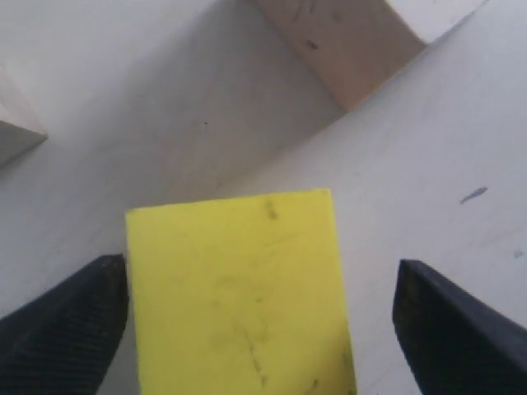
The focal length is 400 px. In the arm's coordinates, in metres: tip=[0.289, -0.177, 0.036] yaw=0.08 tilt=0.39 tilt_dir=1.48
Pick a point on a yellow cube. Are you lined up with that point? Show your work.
Yellow cube: at (235, 313)
Going straight down, the gripper lands at: (267, 287)
Offset right in the image ≈ -0.010 m
Offset up in the image ≈ -0.007 m
Image right, in the arm's axes = (cos(yaw), sin(yaw)) = (cos(0.08), sin(0.08)) = (0.997, 0.080)
Image up, in the arm's axes = (-sin(yaw), cos(yaw)) = (-0.080, 0.997)
Move = offset right × image right + offset up × image up = -0.010 × (0.997, 0.080) + (-0.007) × (-0.080, 0.997) = (-0.009, -0.008) m
Target = tip + move = (0.289, -0.177) + (-0.009, -0.008) = (0.280, -0.185) m
Distance to move = √((-0.009)² + (-0.008)²) = 0.012 m
Lined up (within 0.02 m)? 0.012 < 0.02, so yes
